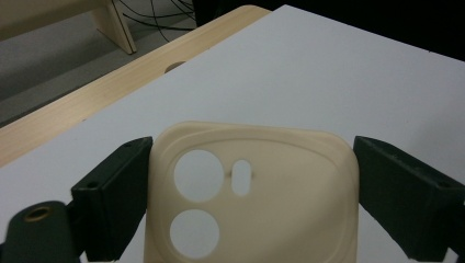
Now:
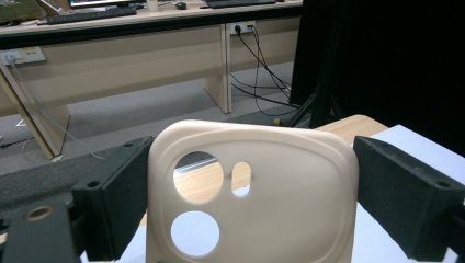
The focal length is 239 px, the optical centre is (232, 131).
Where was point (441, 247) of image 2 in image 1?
on the gripper
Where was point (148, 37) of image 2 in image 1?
out of view
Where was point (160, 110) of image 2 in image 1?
[46, 67]
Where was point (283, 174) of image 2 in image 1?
moved
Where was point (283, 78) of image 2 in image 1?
[188, 0]
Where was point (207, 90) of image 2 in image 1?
[102, 31]
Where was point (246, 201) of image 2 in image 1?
moved
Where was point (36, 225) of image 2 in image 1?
on the gripper
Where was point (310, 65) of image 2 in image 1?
out of view
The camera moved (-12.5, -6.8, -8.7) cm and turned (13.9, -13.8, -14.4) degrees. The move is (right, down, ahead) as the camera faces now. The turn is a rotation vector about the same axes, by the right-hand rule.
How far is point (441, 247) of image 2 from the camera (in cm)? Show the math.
Same point in image 1: it moves with the camera, so can't triangulate
Depth by eye: about 6.5 cm
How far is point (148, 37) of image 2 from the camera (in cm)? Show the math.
Same point in image 1: out of view, so can't triangulate
Depth by eye: about 135.0 cm
